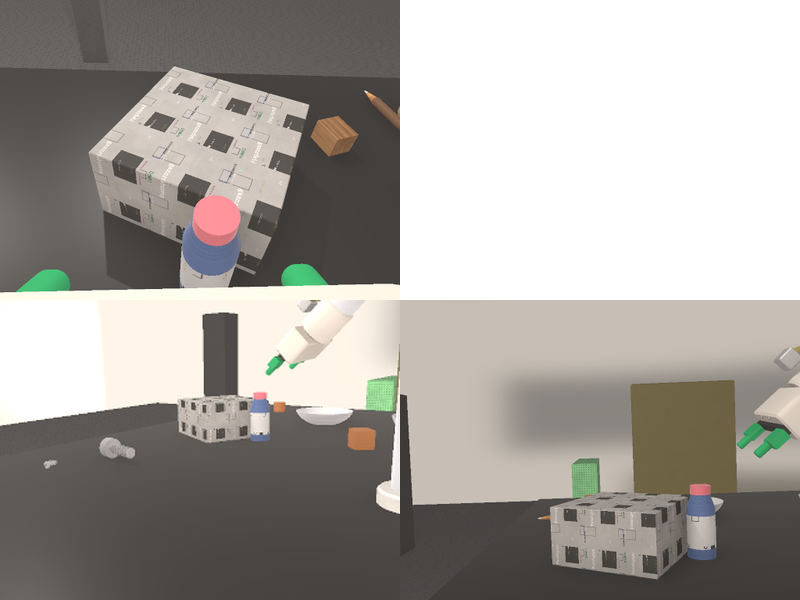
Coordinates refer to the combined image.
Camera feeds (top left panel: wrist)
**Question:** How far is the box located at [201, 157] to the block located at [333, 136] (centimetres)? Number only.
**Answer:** 20.6

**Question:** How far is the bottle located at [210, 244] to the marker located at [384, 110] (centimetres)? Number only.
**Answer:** 40.3

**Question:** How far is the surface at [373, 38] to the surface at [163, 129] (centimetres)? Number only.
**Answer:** 241.4

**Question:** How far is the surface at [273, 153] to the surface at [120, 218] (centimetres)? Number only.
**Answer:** 16.4

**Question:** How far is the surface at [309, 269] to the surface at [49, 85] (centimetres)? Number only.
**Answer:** 46.5

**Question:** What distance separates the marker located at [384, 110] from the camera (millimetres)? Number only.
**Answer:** 465

